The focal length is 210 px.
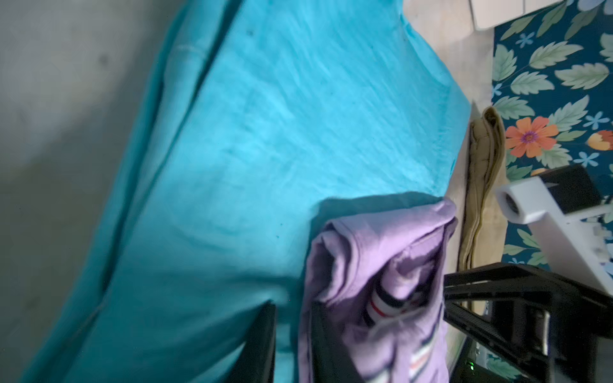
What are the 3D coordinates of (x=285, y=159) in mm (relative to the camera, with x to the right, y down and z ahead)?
(-5, -12, 84)

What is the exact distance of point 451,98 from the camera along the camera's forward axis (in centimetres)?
22.1

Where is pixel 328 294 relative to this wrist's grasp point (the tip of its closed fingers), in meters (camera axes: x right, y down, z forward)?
(0.013, -0.007, 0.002)

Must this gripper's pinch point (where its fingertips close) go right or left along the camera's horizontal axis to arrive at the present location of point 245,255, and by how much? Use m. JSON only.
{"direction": "left", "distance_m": 0.020}

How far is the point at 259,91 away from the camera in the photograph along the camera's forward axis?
0.236ft

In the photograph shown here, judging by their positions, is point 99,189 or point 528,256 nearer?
point 99,189

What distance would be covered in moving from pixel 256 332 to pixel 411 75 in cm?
17.5

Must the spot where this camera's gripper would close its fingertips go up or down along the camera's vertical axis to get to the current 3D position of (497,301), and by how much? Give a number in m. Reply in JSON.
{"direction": "down", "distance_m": 0.028}

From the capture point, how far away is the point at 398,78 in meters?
0.14

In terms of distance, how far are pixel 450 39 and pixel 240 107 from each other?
33.6cm

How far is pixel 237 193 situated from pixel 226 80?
0.108ft

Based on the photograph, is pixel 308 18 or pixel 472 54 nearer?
pixel 308 18

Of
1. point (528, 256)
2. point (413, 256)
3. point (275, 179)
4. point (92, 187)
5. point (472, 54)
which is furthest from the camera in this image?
point (528, 256)

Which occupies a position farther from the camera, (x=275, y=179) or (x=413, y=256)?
(x=413, y=256)

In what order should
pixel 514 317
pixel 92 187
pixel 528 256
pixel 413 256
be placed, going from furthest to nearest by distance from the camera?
pixel 528 256 → pixel 514 317 → pixel 413 256 → pixel 92 187

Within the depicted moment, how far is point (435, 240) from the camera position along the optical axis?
146 millimetres

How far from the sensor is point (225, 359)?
0.08 meters

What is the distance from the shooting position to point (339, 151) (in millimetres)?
103

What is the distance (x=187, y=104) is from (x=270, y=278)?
6.5 cm

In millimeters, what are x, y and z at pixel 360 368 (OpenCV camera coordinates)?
(27, 73, 94)

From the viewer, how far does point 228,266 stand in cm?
7.5

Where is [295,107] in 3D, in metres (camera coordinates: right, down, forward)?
(-0.001, -0.031, 0.084)

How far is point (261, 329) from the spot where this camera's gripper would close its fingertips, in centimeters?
2.4

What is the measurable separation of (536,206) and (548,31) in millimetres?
634

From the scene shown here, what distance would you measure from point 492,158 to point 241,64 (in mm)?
434

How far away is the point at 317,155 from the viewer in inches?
3.71

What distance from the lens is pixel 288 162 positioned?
8.5 centimetres
